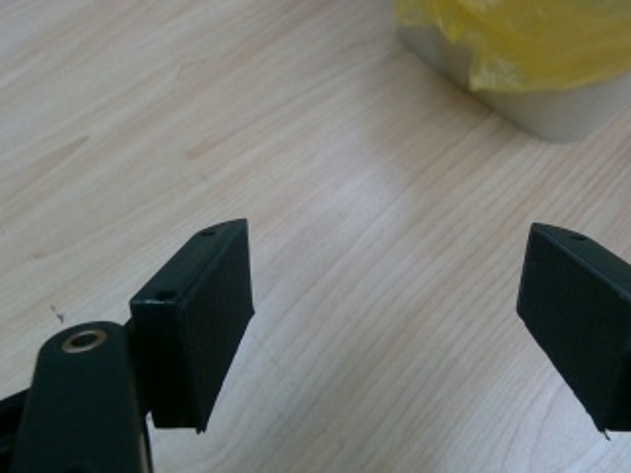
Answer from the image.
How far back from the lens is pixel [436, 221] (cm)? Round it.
21 centimetres
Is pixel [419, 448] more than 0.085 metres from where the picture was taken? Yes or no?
yes
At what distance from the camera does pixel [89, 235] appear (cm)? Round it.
23 centimetres
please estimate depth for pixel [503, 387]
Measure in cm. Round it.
17 centimetres
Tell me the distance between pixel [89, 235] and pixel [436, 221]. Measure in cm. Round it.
18 centimetres
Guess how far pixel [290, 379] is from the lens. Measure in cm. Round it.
19 centimetres
